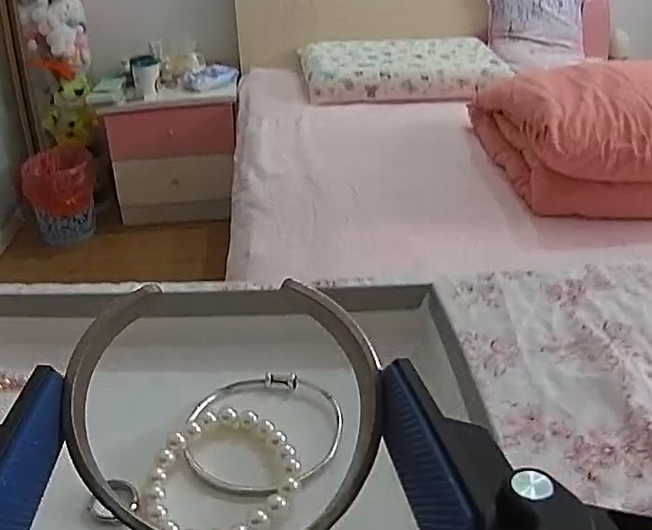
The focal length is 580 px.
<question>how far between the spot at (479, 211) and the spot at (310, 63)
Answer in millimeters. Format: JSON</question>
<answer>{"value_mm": 927}</answer>
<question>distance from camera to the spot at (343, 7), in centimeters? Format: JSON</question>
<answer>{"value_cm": 195.0}</answer>
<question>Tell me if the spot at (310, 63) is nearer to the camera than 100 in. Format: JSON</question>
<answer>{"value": true}</answer>
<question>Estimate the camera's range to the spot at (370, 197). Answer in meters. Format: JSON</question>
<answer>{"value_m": 1.175}</answer>
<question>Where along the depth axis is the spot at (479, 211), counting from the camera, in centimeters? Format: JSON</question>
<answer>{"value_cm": 112.9}</answer>
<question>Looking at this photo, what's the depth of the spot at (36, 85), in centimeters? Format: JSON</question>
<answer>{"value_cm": 191.1}</answer>
